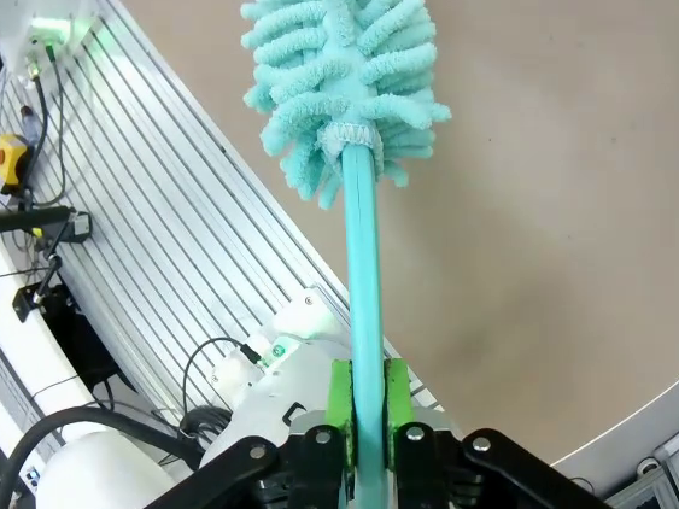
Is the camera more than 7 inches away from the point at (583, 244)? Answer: yes
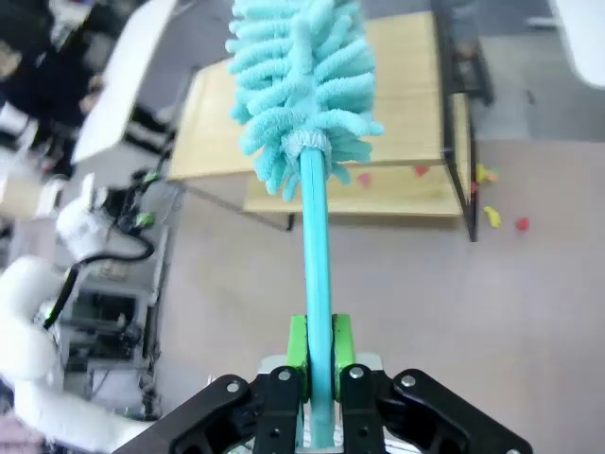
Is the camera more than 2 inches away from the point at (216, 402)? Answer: yes
